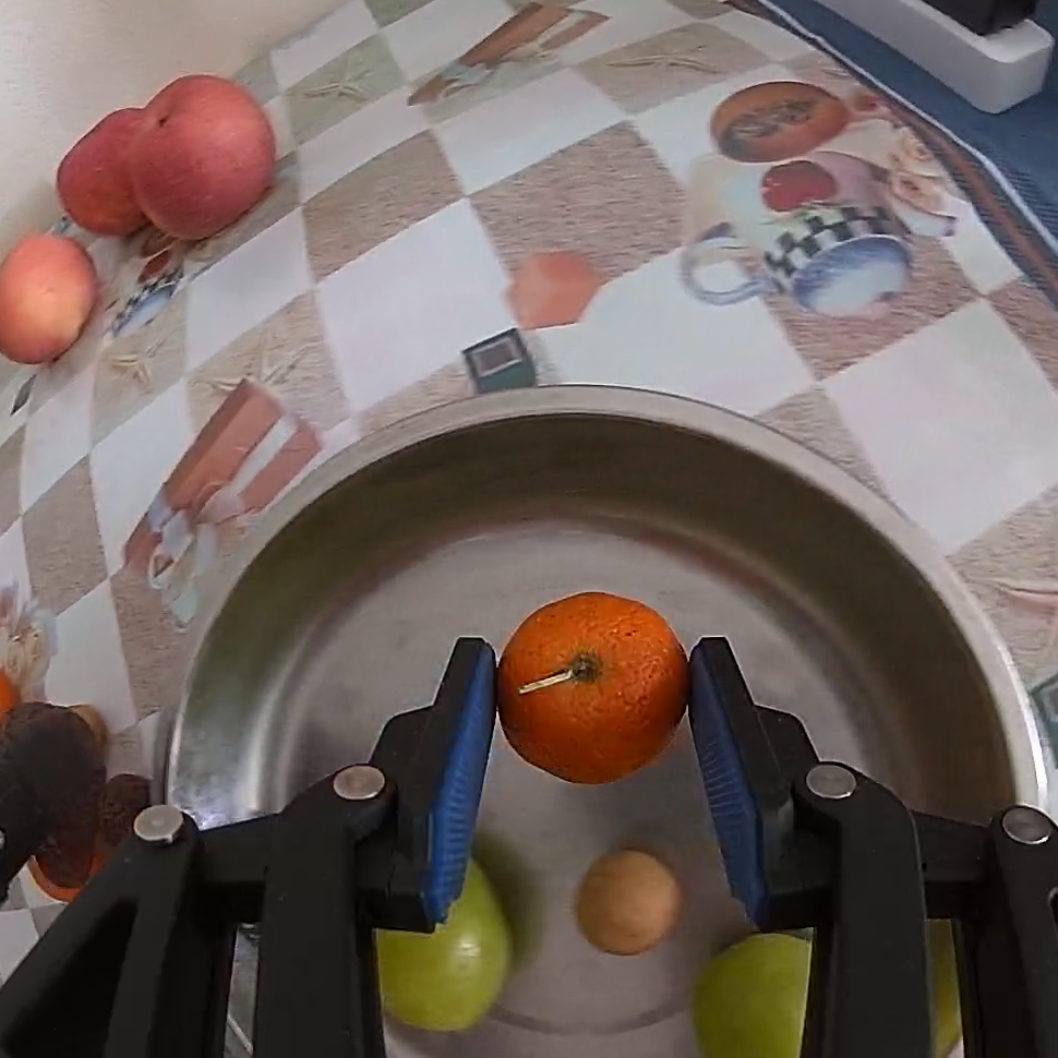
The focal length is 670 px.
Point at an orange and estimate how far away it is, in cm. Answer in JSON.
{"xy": [594, 686], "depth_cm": 11.3}
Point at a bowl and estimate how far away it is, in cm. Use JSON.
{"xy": [589, 408], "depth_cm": 16.8}
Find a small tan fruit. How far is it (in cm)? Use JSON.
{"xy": [627, 901], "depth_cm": 13.6}
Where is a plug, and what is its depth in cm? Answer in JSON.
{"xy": [938, 10], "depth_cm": 19.9}
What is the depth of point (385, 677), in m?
0.19
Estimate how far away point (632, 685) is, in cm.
11.4
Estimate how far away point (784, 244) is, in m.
0.20
